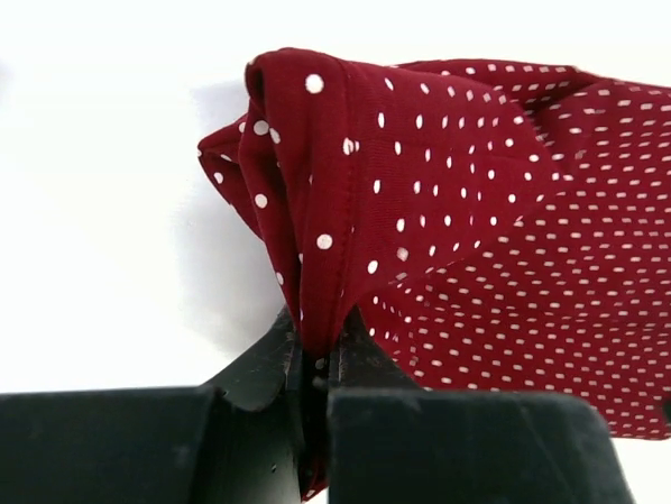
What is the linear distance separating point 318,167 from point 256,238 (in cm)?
13.1

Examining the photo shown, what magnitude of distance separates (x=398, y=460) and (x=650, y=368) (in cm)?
32.9

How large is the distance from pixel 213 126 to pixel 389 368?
0.164 metres

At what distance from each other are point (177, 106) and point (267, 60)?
115 millimetres

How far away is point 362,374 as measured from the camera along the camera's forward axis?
8.2cm

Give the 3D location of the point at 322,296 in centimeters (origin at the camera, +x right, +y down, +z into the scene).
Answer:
(-0.3, 1.1, 10.6)

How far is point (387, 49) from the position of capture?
22.0 cm

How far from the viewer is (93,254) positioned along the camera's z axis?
0.700ft

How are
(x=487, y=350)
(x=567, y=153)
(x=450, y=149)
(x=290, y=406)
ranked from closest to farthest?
1. (x=290, y=406)
2. (x=450, y=149)
3. (x=567, y=153)
4. (x=487, y=350)

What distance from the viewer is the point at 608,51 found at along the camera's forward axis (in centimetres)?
25.1

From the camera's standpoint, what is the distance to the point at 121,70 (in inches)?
7.63

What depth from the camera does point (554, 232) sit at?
0.798 feet

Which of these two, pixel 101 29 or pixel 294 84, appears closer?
pixel 294 84

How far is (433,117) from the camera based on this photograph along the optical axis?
15.3 cm

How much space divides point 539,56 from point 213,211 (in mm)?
196

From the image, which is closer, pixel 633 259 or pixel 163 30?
pixel 163 30

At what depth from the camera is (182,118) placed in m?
0.206

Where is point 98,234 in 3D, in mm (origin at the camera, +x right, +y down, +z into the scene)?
(-114, -9, 211)

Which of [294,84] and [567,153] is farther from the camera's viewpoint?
[567,153]

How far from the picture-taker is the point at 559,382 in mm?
267

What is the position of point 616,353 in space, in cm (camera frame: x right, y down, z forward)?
(18.2, 6.5, 27.7)

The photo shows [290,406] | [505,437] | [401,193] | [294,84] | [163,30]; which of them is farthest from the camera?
[163,30]
